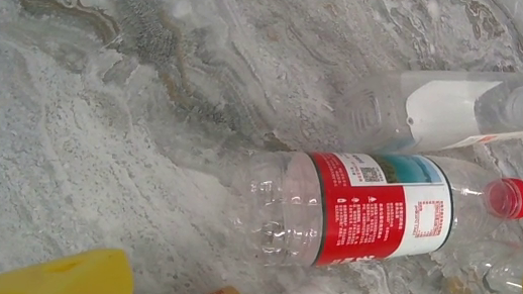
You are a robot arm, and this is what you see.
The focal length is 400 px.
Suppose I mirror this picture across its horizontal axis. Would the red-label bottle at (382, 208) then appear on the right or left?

right

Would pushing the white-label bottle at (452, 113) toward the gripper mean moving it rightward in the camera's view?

no

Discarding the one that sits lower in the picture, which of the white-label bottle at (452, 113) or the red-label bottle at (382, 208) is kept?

the white-label bottle

